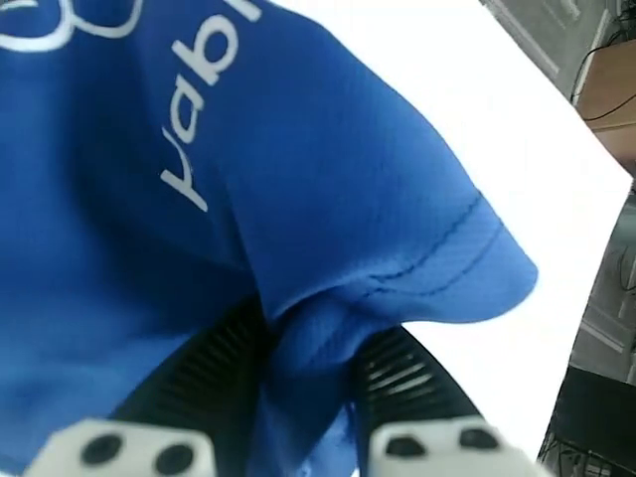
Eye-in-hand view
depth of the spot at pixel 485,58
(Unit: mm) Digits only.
290
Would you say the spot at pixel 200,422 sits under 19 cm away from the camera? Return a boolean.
true
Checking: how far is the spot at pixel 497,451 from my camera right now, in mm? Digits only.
75
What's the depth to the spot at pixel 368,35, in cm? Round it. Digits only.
24
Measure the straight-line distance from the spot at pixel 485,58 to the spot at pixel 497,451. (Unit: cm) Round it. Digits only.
27
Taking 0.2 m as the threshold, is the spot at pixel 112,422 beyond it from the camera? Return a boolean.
false
